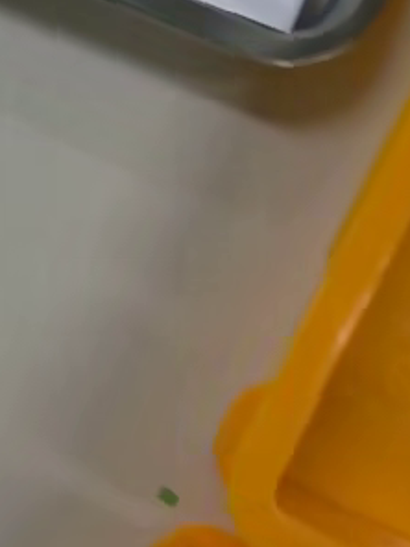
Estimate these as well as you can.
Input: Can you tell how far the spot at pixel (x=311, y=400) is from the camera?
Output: 21.8 centimeters
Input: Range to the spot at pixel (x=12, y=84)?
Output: 27.9 centimeters
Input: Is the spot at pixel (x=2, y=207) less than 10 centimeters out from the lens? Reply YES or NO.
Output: NO
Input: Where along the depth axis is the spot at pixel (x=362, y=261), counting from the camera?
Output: 22.2 centimeters
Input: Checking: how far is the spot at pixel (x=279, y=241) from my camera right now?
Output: 28.9 centimeters
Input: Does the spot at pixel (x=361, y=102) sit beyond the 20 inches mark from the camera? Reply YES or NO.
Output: NO
